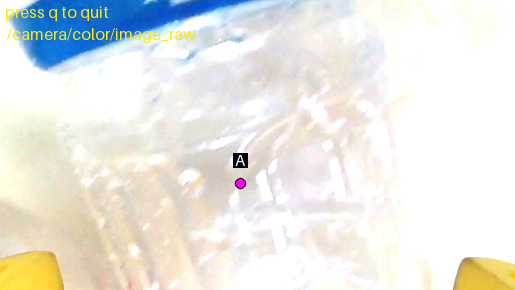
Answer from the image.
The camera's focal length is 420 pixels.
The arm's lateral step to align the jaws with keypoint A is 0.5 cm left.
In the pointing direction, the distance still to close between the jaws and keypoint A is 3.2 cm.
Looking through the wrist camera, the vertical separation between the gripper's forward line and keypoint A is 0.3 cm up.
